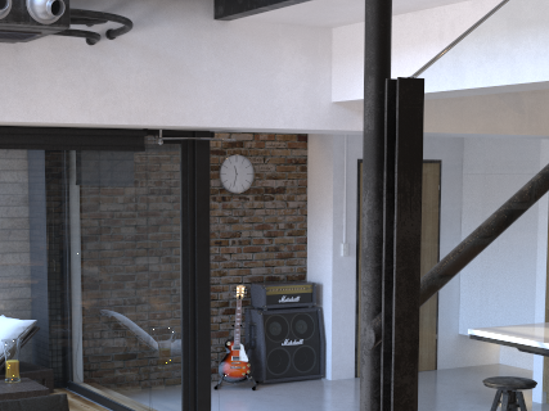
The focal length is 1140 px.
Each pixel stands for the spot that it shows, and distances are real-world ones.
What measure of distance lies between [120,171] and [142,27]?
1.06m

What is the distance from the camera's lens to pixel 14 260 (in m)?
7.06

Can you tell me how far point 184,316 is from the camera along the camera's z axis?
23.9 feet

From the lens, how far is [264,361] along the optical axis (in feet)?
34.9

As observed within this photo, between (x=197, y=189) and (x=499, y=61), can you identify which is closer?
(x=499, y=61)

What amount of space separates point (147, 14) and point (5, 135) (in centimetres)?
106

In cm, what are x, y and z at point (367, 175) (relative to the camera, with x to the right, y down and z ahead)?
(8, -3, 105)

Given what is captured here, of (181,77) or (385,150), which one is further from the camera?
(181,77)

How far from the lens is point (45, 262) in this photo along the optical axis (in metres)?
7.10

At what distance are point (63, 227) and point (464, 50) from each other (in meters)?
6.26

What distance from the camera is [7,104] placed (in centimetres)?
613

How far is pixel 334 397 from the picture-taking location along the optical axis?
10.1 m

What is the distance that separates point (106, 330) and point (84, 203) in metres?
0.81

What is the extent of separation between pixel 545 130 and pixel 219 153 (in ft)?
31.9

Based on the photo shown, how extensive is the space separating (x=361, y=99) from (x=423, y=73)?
5.90 meters

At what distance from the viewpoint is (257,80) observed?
271 inches

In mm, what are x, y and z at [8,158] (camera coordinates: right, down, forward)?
(-1627, -282, 7036)

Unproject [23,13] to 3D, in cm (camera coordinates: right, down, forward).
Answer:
(-117, -89, 543)

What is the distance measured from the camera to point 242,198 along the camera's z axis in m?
10.9

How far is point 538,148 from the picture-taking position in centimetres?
109

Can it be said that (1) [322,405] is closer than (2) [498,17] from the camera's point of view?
No

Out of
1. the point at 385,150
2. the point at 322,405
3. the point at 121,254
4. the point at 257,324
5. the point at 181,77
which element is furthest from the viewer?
the point at 257,324

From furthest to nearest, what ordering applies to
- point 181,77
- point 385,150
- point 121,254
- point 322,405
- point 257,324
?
1. point 257,324
2. point 322,405
3. point 121,254
4. point 181,77
5. point 385,150
